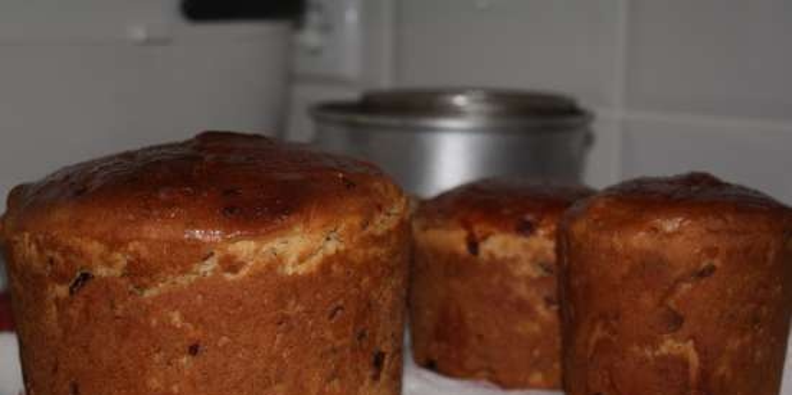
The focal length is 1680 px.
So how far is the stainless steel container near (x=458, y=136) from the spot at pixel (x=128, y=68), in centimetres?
22.6cm.
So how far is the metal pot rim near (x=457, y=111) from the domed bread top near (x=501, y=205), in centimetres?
15.7cm.
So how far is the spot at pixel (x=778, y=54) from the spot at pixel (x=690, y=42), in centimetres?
7.2cm.
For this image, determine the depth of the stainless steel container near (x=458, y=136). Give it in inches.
41.7in.
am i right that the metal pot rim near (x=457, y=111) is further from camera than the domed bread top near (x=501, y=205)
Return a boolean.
True
